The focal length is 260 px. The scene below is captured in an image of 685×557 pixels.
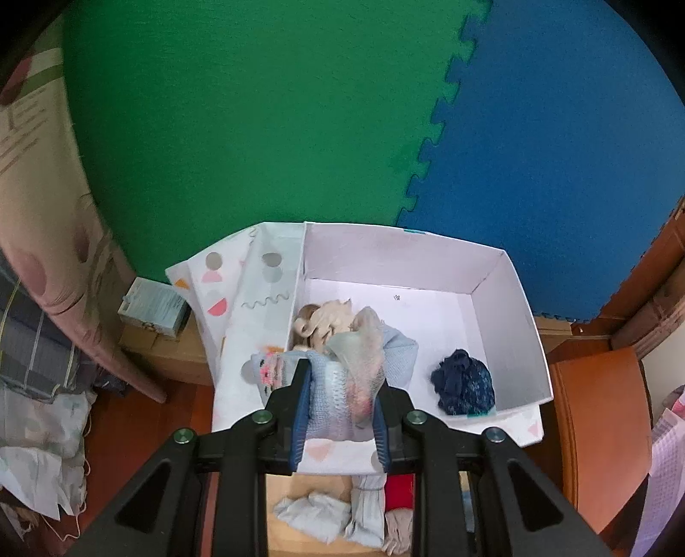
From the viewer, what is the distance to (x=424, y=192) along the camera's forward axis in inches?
17.69

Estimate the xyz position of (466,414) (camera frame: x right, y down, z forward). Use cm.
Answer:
(16.8, 15.9, 28.8)

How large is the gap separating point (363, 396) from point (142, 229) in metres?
0.64

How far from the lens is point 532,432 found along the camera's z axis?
0.29m

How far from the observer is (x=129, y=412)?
0.61 m

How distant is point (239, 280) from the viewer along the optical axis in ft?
1.30

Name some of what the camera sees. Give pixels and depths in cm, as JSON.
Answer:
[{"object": "beige crumpled garment", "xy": [328, 324], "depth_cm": 30.3}, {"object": "white box", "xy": [510, 317], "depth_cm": 32.9}, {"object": "dark navy garment", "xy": [463, 381], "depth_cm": 30.5}, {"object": "wooden drawer", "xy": [308, 480], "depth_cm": 36.1}]

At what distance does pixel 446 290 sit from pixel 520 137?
12.92 inches

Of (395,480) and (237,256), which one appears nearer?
(395,480)

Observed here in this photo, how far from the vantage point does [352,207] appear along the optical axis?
48.2cm

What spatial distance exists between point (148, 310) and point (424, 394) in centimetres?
65.4

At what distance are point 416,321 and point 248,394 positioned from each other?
10.57 inches

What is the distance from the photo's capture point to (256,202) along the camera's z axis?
18.44 inches

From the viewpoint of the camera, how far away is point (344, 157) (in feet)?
1.31

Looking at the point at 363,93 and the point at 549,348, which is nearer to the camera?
the point at 363,93

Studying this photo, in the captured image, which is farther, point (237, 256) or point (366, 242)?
point (237, 256)

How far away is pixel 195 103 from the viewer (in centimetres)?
29.6

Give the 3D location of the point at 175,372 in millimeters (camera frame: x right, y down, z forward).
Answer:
(-470, 228, 628)
